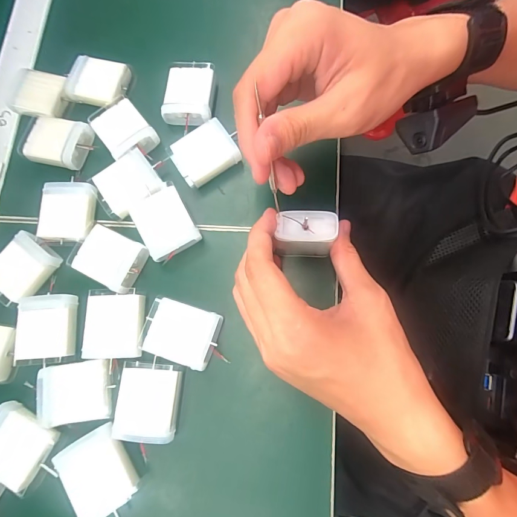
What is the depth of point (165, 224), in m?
0.26
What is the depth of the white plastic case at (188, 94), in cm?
30.0
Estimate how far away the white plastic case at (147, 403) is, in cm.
24.0
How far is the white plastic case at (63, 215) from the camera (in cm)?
27.8
